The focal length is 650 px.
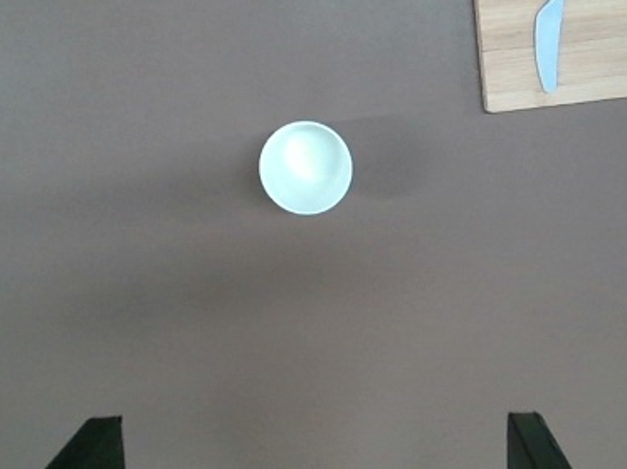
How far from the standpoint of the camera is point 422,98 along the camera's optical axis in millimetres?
585

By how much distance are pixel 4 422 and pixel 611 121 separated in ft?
2.207

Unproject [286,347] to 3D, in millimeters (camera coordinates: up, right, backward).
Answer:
(-111, -26, -658)

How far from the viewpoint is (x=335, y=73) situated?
58.5cm

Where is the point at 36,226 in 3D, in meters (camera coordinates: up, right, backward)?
(0.009, -0.266, -0.645)

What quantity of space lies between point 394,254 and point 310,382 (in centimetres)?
15.7

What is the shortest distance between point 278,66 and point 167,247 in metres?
0.205

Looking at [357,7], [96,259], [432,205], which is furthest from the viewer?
[96,259]

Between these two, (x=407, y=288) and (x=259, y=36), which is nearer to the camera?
(x=259, y=36)

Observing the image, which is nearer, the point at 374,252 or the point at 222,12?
the point at 222,12

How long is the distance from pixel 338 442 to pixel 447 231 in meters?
0.247

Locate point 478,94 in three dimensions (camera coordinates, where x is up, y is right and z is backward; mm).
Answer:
(128, 151, -579)

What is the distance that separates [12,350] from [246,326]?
23.8 centimetres

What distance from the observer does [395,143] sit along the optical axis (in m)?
0.598

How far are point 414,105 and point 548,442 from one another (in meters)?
0.488

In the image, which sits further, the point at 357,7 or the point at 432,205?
the point at 432,205

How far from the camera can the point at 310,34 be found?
1.897 ft

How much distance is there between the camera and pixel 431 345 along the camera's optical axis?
0.645 m

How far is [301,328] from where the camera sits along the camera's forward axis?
2.137 ft

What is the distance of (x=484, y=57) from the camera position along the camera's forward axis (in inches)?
22.07

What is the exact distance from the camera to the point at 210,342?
2.173 ft

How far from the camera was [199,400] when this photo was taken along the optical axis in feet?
2.229

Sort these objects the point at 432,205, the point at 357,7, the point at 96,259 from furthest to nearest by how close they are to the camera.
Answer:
the point at 96,259, the point at 432,205, the point at 357,7
